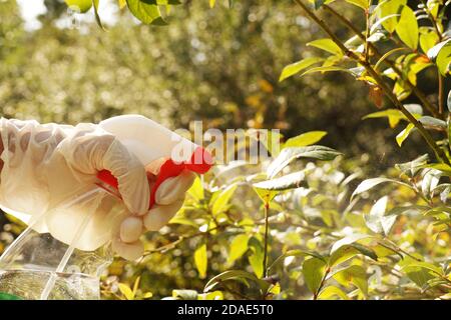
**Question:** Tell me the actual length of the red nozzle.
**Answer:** 9.3 centimeters

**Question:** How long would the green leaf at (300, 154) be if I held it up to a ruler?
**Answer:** 5.8 centimeters

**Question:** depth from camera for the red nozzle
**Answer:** 87.9 centimeters

